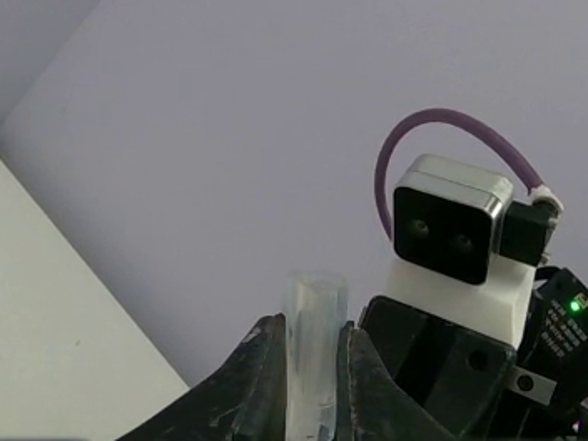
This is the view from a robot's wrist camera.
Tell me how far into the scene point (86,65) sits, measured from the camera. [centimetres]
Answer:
approx. 93.6 cm
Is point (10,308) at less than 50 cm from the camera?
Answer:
no
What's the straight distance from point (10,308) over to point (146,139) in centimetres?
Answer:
approx. 30.0 cm
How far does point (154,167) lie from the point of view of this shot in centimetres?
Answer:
approx. 90.6 cm
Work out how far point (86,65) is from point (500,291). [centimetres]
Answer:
approx. 81.2 cm
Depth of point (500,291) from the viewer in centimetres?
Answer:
approx. 25.0 cm
